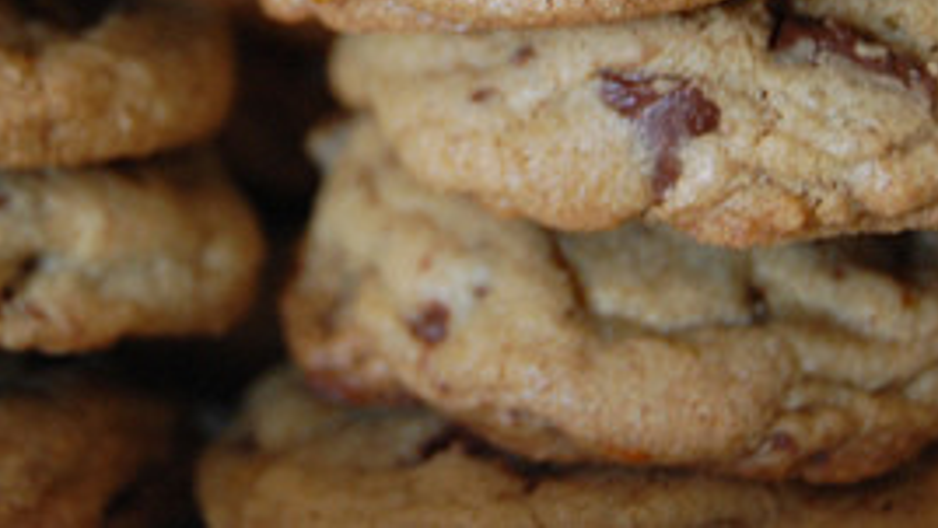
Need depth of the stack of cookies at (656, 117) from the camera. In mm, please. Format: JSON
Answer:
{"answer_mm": 225}
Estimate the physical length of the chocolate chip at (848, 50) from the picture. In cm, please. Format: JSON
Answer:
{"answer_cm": 1.5}
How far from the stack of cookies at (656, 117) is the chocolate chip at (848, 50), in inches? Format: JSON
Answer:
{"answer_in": 0.7}
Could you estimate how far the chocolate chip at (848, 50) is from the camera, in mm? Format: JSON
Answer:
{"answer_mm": 227}
